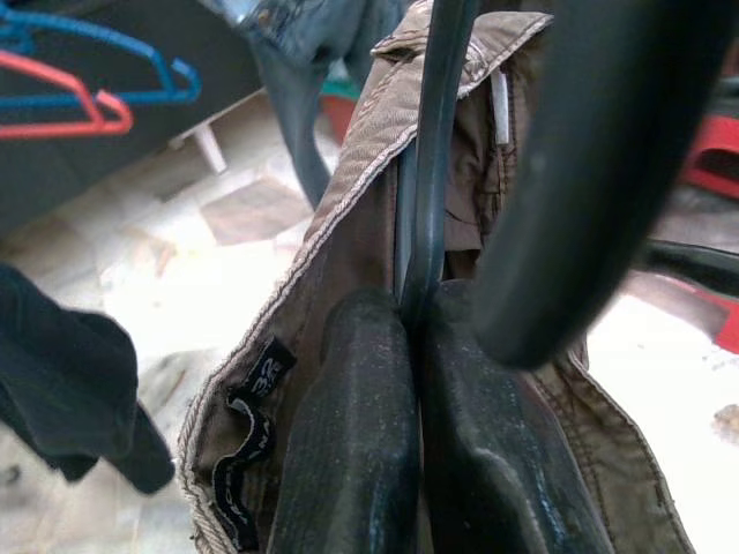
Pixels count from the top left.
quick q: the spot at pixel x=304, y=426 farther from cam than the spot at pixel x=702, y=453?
no
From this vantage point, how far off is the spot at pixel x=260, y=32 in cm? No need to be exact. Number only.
69
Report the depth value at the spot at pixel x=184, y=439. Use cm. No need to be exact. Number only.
9
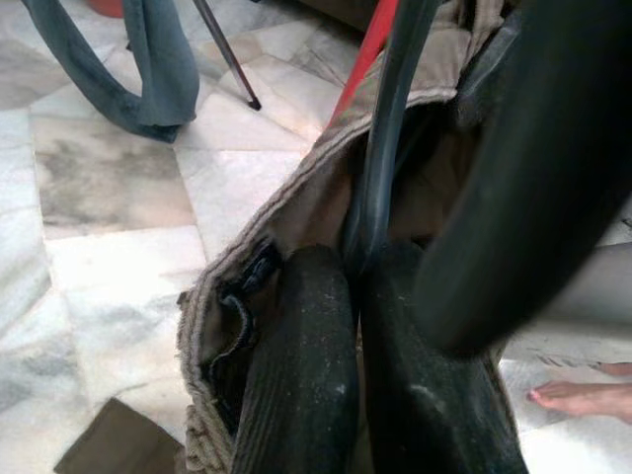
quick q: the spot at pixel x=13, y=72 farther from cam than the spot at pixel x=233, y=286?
yes
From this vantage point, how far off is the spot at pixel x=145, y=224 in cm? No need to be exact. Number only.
91
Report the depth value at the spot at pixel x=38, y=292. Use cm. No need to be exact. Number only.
80
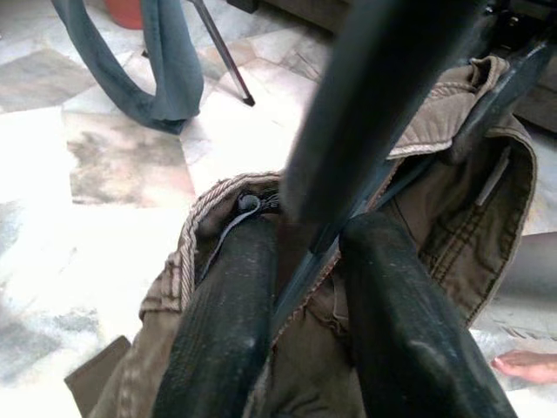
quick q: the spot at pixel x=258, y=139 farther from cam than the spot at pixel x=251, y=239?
yes
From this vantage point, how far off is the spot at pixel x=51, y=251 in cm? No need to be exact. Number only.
84
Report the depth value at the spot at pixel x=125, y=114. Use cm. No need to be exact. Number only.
105
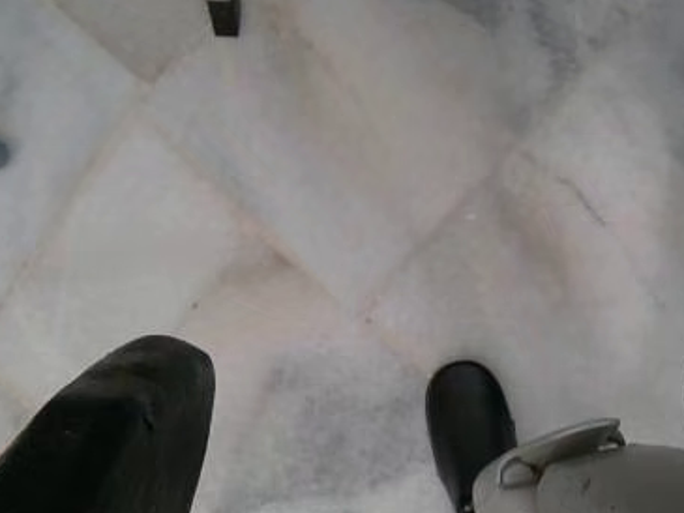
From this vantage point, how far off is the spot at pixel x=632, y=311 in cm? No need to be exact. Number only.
62
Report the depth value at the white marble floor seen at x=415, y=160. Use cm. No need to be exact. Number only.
65
